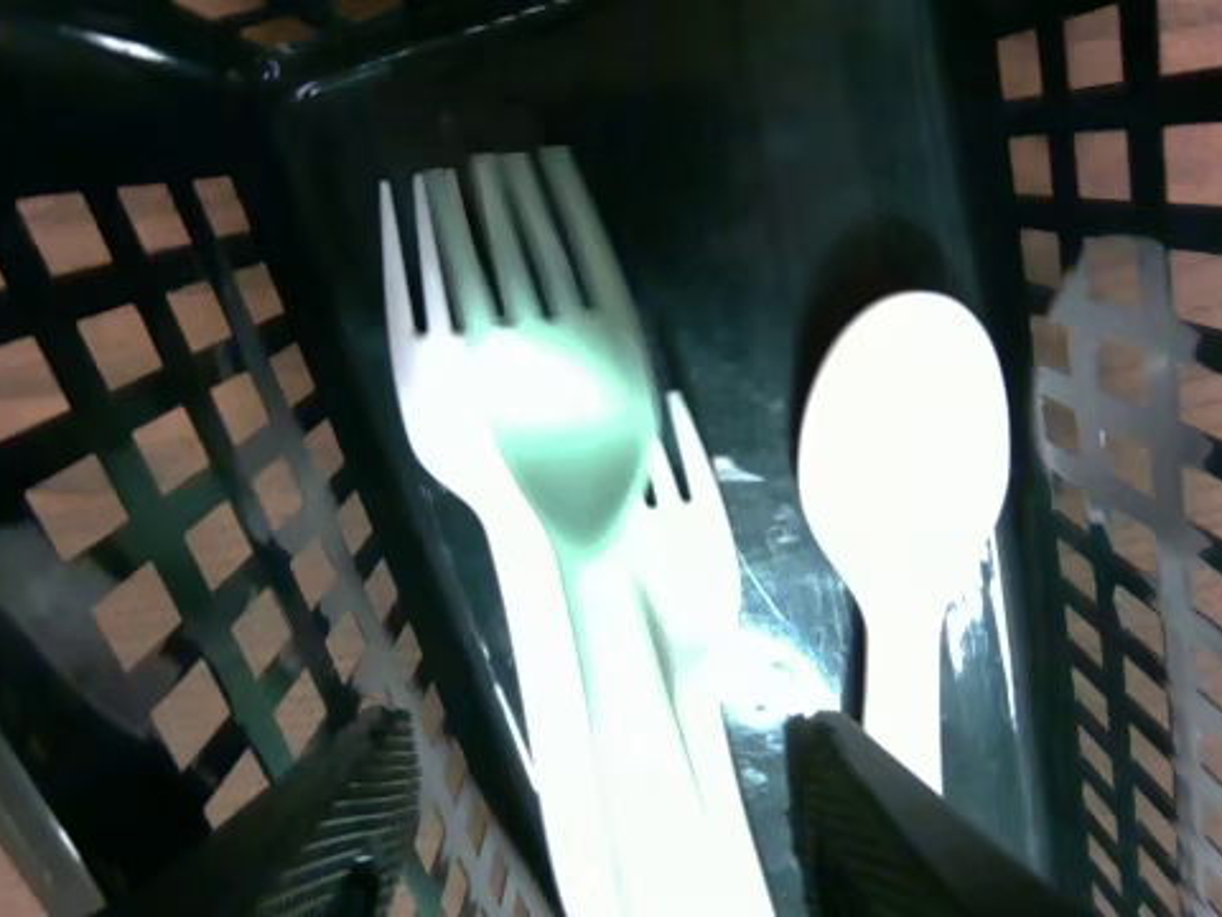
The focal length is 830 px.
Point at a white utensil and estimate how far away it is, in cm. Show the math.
Location: (905, 424)
Endpoints: (805, 513), (980, 551)
Apparent size = √((980 − 805)² + (551 − 513)²) = 179 px
True size ≈ 3.2 cm
Distance from the camera = focal length × true size ÷ apparent size = 830 × 3.2 ÷ 179 = 14.8 cm
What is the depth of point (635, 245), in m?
0.13
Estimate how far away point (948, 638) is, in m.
0.16
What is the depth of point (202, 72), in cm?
12.0
